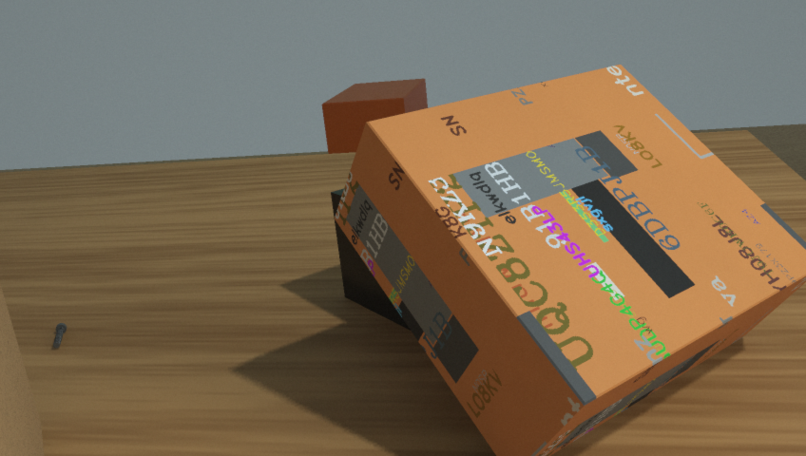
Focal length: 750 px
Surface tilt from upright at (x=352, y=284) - 0°
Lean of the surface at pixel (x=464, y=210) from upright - 53°
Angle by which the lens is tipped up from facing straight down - 72°
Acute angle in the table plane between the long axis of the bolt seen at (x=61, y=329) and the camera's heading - 16°
